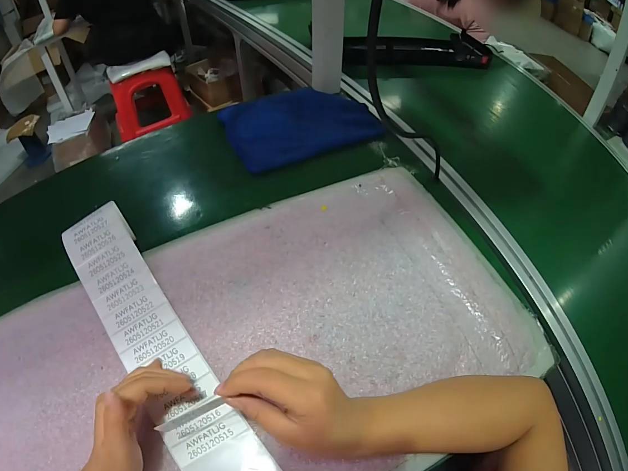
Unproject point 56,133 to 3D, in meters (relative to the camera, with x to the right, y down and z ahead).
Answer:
(-1.371, -0.608, 1.441)

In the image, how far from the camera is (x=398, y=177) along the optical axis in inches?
18.39

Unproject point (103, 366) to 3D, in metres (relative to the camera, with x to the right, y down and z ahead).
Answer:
(-0.210, 0.131, 0.282)

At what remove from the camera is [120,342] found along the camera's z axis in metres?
0.297

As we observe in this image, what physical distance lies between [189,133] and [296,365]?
0.441 meters

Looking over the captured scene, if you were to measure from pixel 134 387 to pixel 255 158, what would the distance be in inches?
13.42

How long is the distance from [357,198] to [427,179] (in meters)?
0.128

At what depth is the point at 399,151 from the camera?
52.2 centimetres

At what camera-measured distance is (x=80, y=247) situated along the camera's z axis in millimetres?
321

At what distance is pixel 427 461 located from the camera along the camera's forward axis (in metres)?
0.257

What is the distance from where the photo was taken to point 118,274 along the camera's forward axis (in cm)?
32.5

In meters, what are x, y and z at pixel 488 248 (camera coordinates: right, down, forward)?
(0.233, 0.012, 0.414)

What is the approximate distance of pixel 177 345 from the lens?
304 millimetres

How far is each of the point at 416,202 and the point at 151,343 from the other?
1.170 feet

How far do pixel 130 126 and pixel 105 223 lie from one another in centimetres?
146.9

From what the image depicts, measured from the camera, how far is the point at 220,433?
253 millimetres

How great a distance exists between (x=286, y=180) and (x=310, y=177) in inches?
1.35

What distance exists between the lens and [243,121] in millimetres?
513
